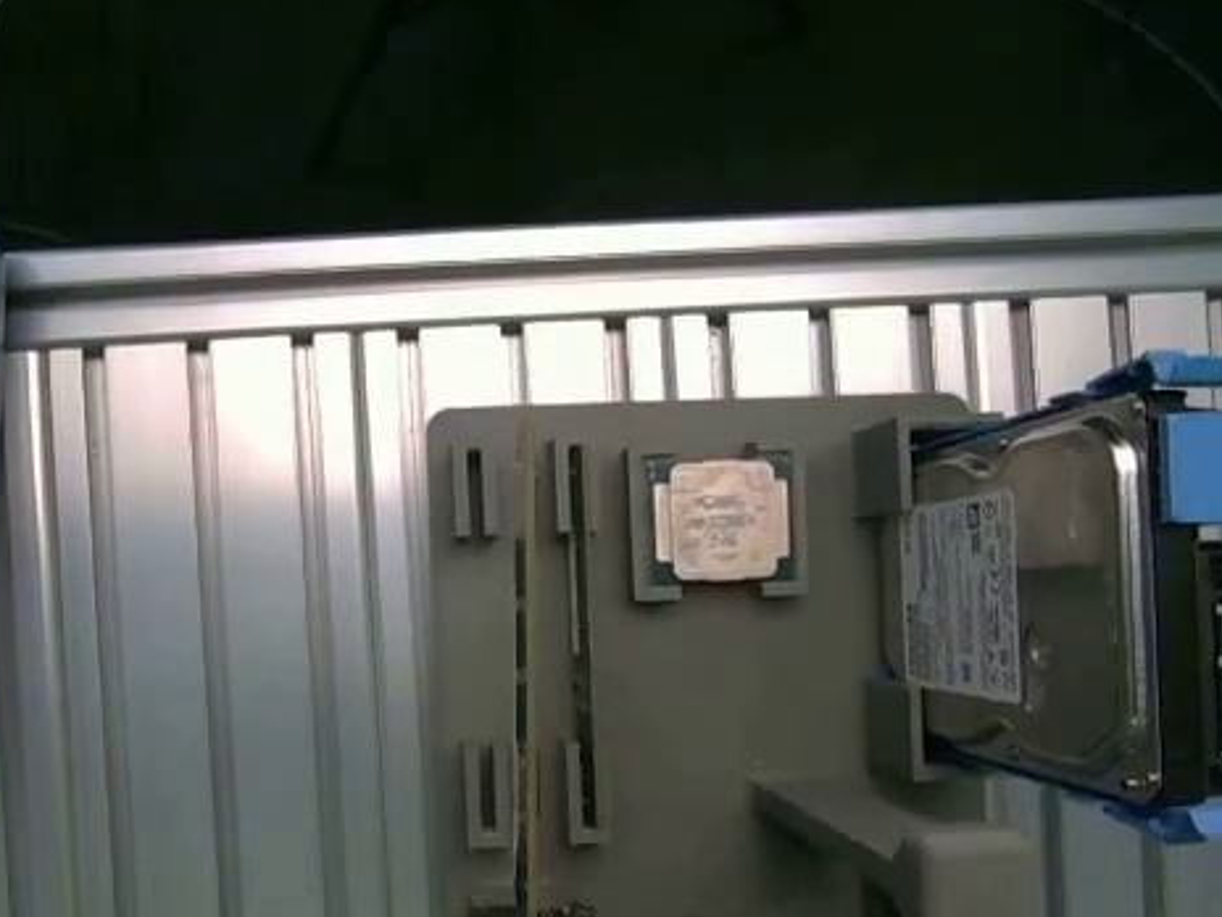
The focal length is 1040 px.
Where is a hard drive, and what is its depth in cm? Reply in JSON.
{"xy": [1060, 612], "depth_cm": 27.5}
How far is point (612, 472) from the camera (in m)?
0.388
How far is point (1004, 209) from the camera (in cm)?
40.3
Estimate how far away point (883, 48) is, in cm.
125.0
